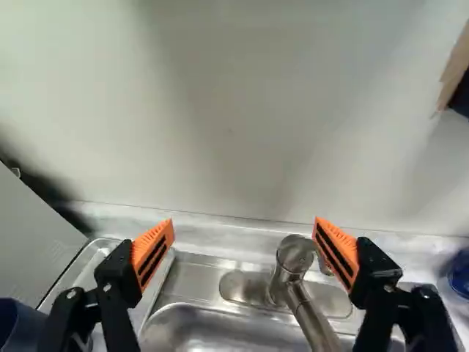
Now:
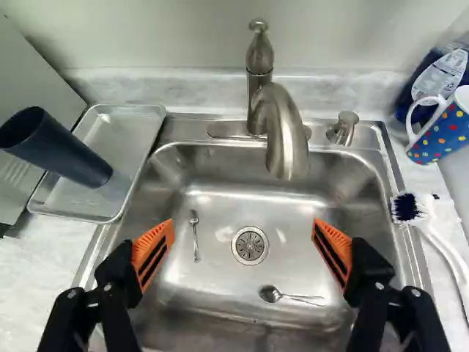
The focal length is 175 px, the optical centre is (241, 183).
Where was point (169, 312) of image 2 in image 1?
out of view
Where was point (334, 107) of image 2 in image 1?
hidden
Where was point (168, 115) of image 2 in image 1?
[177, 257]
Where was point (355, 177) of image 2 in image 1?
out of view
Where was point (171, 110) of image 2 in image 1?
[182, 248]
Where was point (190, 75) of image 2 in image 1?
[207, 224]
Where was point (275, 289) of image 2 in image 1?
out of view
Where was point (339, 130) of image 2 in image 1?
hidden
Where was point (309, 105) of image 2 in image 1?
hidden
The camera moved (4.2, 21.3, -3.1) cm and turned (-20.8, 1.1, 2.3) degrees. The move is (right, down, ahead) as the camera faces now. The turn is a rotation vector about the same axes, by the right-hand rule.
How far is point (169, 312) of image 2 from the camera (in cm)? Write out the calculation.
Same point in image 1: out of view, so can't triangulate
Depth by eye ~ 45.2 cm
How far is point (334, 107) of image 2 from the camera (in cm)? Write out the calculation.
Same point in image 1: hidden, so can't triangulate
Depth by eye ~ 44.3 cm
